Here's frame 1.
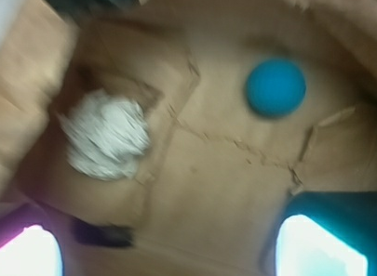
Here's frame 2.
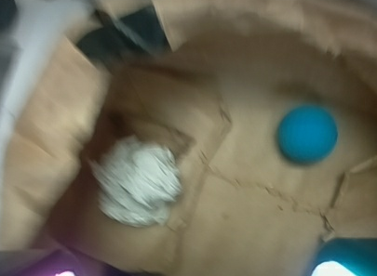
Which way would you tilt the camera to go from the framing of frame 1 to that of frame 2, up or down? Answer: Up
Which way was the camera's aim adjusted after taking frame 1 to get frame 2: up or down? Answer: Up
